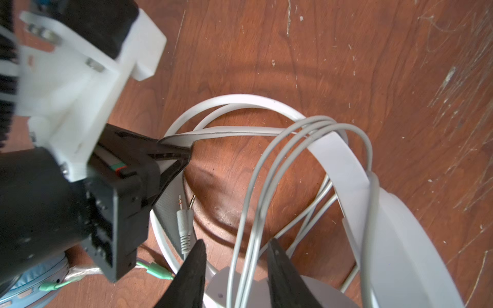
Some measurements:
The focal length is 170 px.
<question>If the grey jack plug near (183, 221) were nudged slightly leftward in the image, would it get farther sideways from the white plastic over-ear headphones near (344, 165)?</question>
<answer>yes</answer>
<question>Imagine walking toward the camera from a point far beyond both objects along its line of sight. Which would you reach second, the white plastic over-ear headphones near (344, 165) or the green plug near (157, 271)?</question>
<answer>the white plastic over-ear headphones</answer>
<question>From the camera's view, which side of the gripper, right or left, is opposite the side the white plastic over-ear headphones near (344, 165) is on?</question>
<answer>left</answer>
